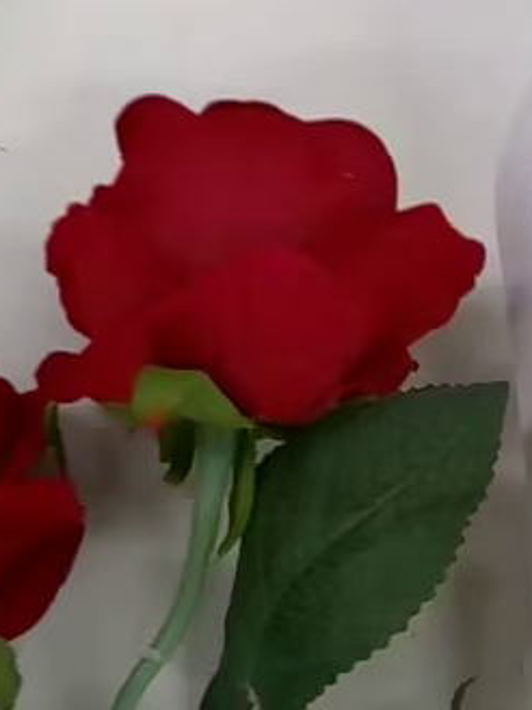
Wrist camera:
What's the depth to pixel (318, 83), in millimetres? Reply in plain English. Pixel (318, 83) sits 227 mm from the camera.
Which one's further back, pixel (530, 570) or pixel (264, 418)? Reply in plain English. Depth comparison of pixel (530, 570) and pixel (264, 418): the farther is pixel (530, 570).
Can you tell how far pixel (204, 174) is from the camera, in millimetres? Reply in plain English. From the viewpoint of this photo, pixel (204, 174) is 152 mm away.
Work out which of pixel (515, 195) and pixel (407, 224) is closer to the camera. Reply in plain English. Of pixel (515, 195) and pixel (407, 224), the camera is closer to pixel (407, 224).
